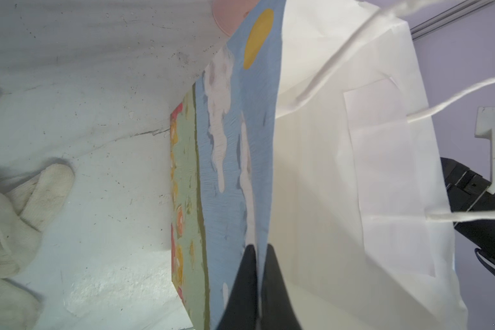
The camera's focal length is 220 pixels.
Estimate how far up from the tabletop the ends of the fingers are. 11.0 inches.
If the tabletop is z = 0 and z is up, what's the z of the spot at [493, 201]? 11.2 inches.
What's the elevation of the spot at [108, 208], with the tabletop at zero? 0.0 inches.
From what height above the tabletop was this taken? 14.5 inches.
